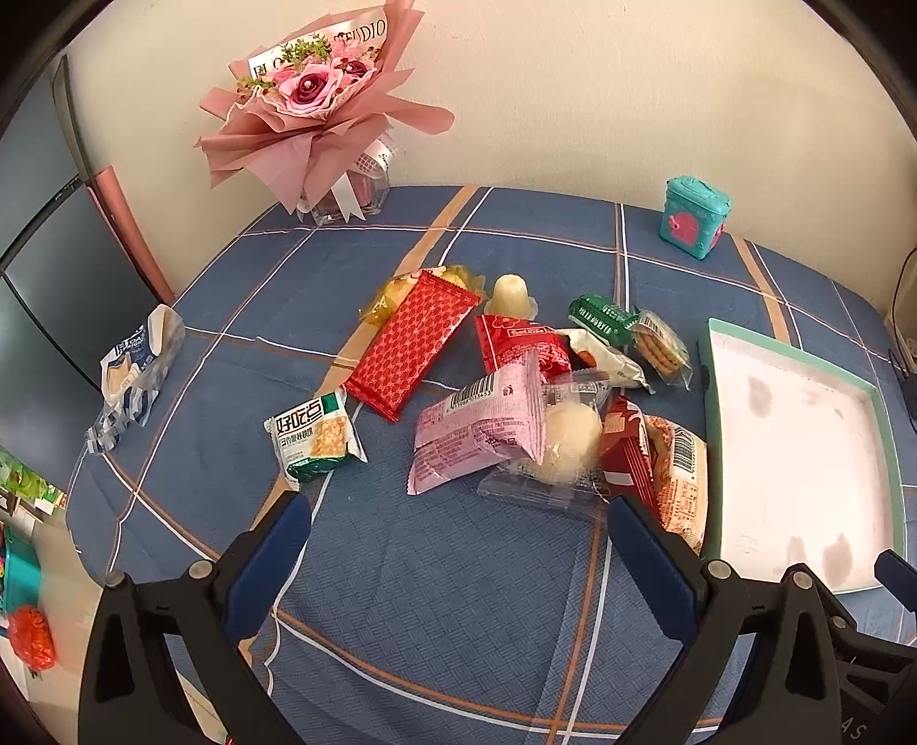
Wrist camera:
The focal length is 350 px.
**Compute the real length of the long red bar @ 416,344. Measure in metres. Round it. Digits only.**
0.12

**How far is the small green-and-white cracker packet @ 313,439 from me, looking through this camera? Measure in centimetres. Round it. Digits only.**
23

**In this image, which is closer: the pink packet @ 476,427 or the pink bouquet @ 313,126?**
pink packet

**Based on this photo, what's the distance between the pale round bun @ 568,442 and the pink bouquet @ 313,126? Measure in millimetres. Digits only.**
432

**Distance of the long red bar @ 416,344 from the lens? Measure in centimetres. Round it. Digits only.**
27

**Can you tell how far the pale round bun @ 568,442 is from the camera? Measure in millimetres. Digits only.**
193

